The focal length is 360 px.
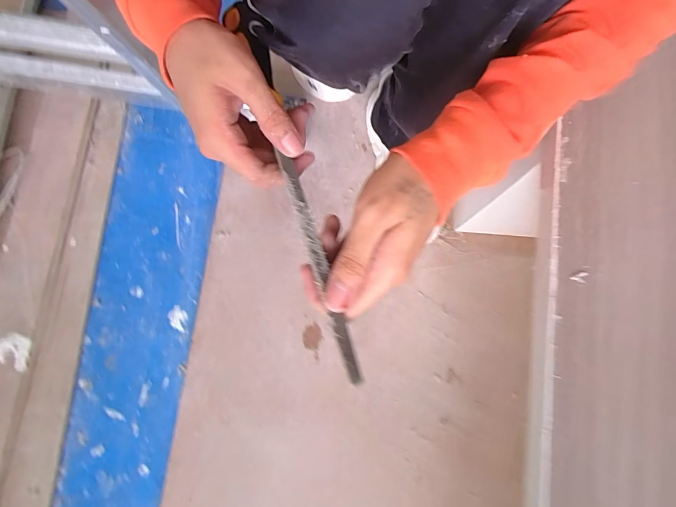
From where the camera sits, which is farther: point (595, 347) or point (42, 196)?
point (42, 196)

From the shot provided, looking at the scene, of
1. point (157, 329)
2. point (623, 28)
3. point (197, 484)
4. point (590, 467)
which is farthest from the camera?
point (157, 329)

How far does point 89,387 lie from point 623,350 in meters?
0.679

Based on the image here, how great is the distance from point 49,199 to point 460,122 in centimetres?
66.8

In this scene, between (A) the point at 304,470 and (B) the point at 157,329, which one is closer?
(A) the point at 304,470

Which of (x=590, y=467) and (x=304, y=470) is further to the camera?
(x=304, y=470)

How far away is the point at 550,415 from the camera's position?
9.65 inches

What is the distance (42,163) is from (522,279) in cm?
80.2

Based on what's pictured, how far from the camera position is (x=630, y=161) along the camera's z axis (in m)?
0.284

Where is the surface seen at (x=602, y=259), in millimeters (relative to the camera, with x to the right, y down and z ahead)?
(196, 5, 267)

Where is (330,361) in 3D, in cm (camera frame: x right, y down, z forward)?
(-1.1, 16.0, 53.3)

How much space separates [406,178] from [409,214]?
0.021 m

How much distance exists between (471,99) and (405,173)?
0.064 meters

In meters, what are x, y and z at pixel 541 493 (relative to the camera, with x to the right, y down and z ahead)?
(0.134, 0.158, 0.237)

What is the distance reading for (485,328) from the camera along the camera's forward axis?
545 mm

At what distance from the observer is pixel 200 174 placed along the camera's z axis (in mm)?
615

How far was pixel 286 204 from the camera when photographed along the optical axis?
1.917 feet

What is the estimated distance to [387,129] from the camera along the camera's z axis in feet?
1.616

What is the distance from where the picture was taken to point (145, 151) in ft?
2.099

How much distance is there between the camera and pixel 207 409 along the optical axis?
0.522m

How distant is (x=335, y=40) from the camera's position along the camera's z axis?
0.215m

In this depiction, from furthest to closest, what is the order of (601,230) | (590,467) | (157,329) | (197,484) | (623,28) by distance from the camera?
(157,329)
(197,484)
(601,230)
(590,467)
(623,28)

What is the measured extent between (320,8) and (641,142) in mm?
272
